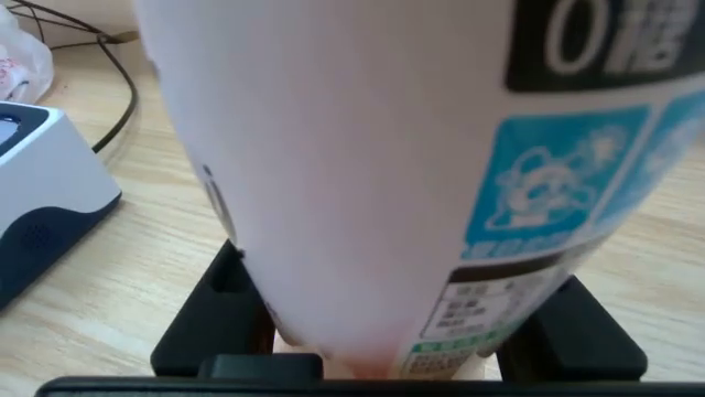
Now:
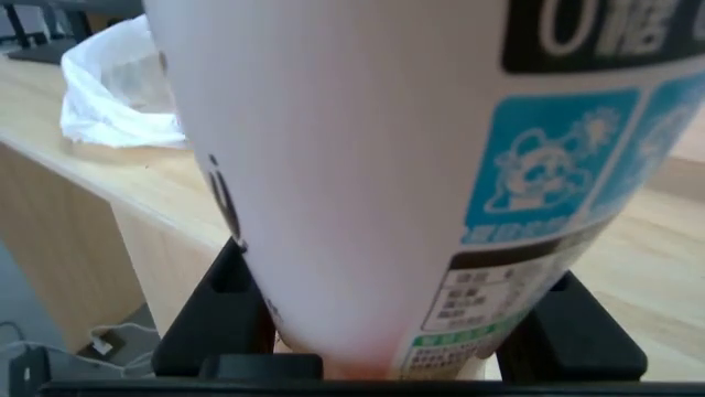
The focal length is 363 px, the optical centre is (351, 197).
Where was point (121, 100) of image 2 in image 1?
out of view
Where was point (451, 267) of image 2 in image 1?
on the gripper
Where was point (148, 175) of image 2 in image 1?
out of view
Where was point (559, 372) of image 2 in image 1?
on the gripper
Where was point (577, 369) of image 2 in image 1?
on the gripper
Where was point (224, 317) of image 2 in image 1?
on the gripper
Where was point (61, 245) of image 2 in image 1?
out of view
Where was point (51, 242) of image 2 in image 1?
out of view
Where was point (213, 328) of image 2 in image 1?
on the gripper
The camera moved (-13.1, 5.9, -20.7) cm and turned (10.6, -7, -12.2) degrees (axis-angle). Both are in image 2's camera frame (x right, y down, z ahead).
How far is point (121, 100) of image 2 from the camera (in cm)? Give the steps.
In image 1: out of view, so can't triangulate
Estimated depth ≈ 56.8 cm
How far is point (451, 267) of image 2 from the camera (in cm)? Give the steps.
In image 1: it moves with the camera, so can't triangulate
Estimated depth ≈ 5.2 cm
